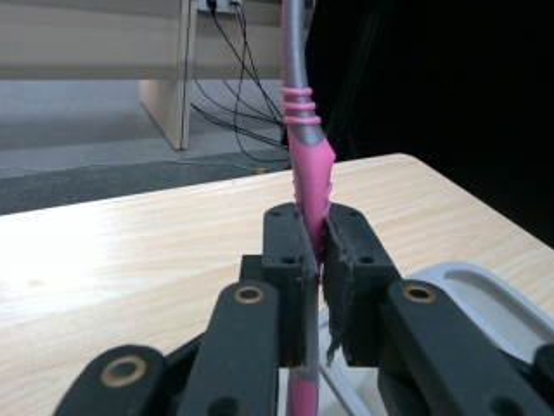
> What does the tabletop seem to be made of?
It seems to be made of light wood or a wood-look laminate.
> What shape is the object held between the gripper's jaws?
It is long and thin, like a slender stick.
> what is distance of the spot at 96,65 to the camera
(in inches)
51.4 inches.
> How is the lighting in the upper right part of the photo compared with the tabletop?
Much darker, nearly black
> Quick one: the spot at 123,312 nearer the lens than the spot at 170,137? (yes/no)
Yes.
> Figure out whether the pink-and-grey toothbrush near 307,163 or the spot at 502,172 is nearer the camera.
The pink-and-grey toothbrush near 307,163.
